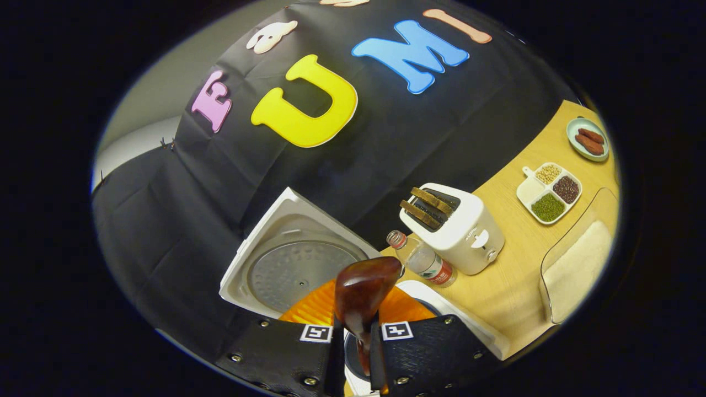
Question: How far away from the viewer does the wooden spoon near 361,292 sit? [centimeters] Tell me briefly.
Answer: 7.3 cm, roughly.

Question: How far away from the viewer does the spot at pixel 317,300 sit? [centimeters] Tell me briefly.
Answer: 10.0 cm, roughly.

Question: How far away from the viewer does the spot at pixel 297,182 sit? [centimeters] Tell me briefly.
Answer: 57.9 cm, roughly.

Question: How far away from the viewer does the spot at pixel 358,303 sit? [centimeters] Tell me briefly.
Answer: 7.5 cm, roughly.

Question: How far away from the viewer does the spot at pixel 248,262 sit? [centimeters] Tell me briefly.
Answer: 18.9 cm, roughly.

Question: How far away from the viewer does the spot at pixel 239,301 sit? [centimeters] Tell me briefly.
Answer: 19.0 cm, roughly.

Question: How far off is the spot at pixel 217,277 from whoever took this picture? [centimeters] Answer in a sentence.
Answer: It's roughly 68.7 cm from the lens.

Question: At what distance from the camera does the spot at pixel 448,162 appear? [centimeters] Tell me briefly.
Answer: Looks like 49.9 cm.

